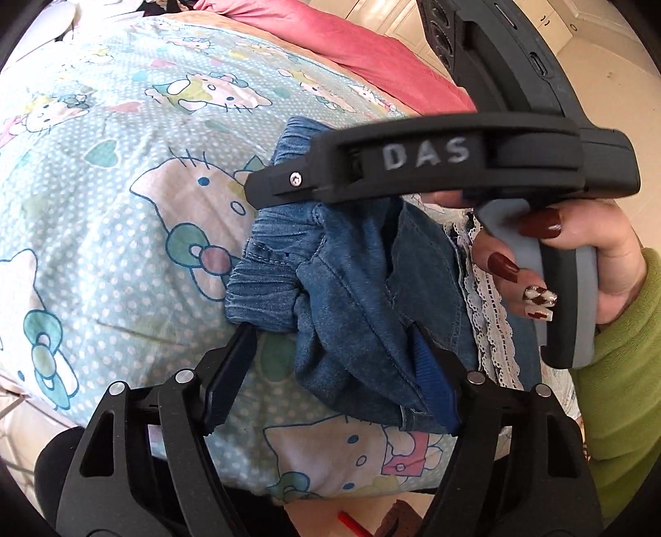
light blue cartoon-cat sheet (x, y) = (x=124, y=215)
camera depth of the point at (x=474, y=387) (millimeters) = 65
